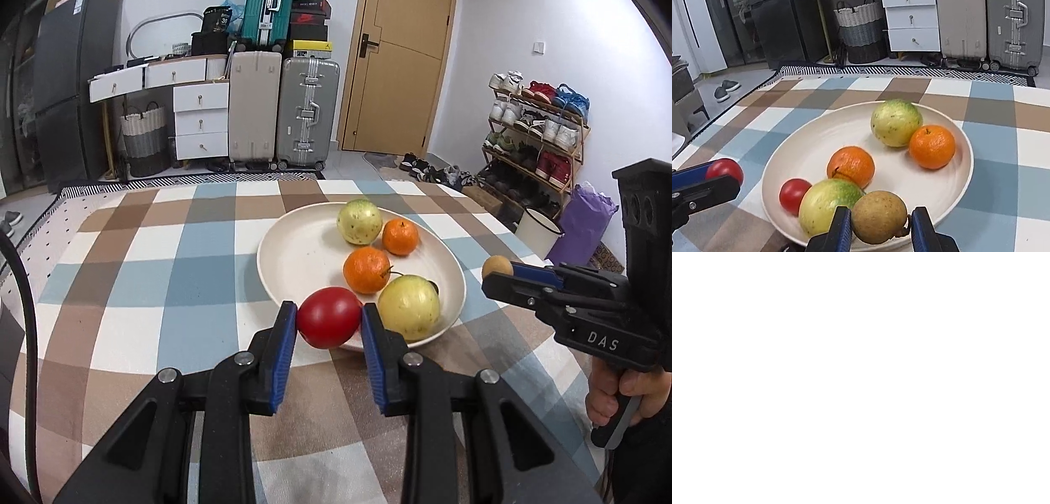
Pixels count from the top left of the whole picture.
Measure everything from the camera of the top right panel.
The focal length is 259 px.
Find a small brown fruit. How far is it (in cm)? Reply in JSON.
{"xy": [879, 217], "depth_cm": 11.1}
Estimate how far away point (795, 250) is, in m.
0.166
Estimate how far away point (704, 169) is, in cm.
16.5
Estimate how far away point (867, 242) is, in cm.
11.7
